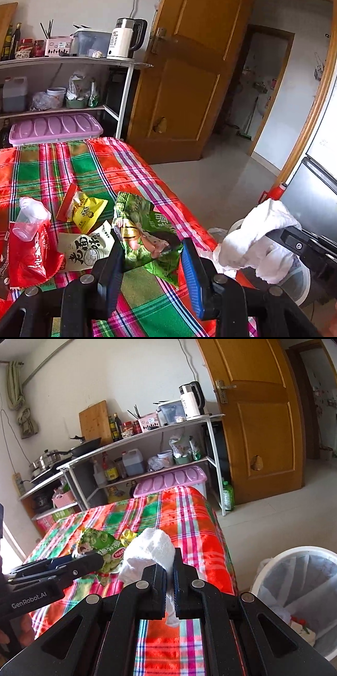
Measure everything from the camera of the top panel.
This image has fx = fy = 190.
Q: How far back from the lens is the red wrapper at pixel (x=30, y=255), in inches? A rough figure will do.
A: 6 in
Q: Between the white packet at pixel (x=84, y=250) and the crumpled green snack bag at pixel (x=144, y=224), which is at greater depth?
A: the white packet
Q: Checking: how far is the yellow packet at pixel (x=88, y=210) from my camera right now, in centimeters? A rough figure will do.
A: 22 cm
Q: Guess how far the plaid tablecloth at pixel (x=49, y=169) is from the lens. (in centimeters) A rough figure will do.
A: 30 cm
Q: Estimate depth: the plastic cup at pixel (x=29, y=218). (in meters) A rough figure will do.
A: 0.17 m
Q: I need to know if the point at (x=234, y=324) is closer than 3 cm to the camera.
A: no
